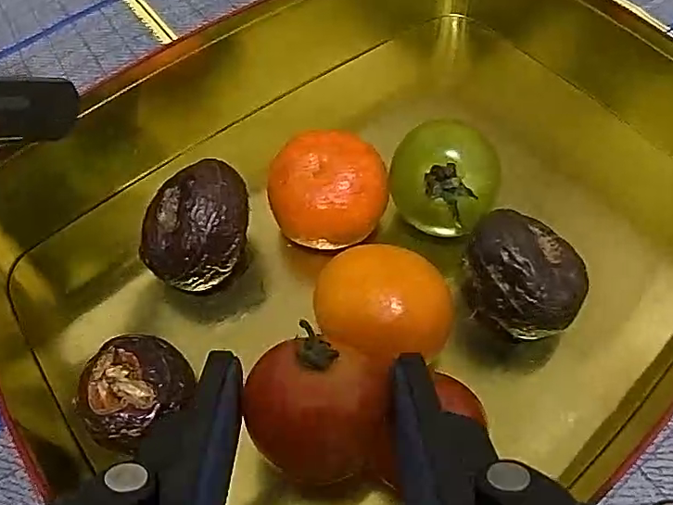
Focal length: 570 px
I need the width of the red tomato located at (313, 408). Report lengths in centimeters.
Answer:
2.7 centimeters
Would you mind estimating how wide the green tomato located at (447, 170) is (centimeters)?
Answer:
3.4 centimeters
distance the tangerine located at (328, 178) and the red tomato located at (313, 408)
Report lengths in centimeters.
Answer:
8.3 centimeters
